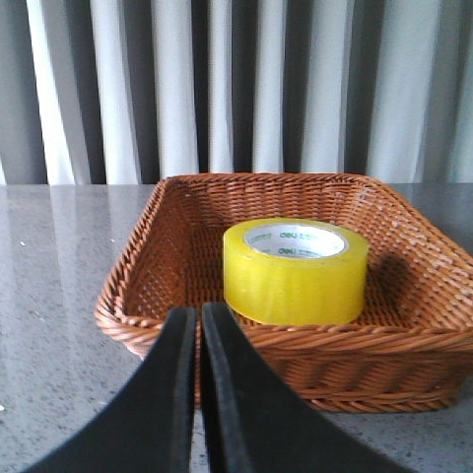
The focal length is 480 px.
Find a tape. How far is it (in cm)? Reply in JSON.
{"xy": [294, 271], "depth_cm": 32.9}
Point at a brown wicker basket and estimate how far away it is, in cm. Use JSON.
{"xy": [440, 317], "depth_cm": 32.7}
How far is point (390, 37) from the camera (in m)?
0.702
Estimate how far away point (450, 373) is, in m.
0.269
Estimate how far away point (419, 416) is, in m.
0.287
